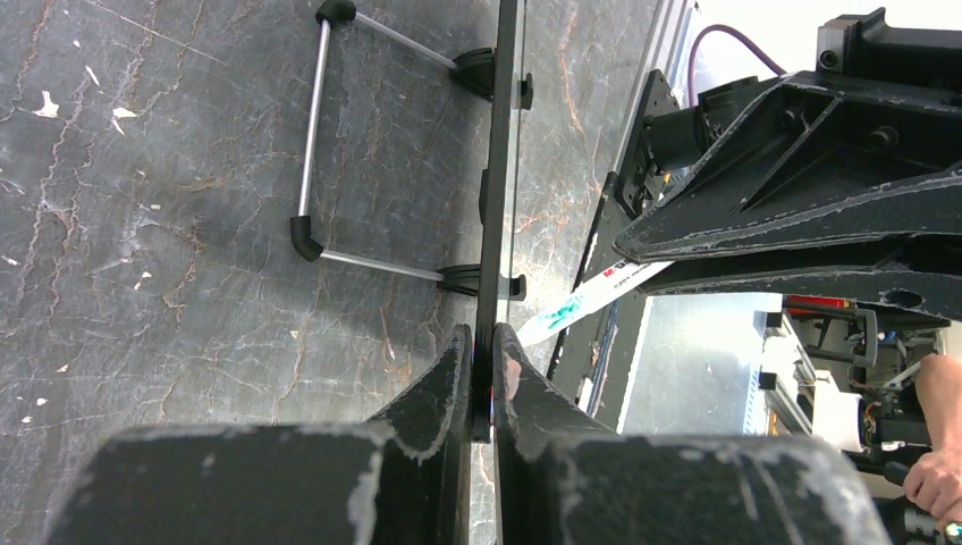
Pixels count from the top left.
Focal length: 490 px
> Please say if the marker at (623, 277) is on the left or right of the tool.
right
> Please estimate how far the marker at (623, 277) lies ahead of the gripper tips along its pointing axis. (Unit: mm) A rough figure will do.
22
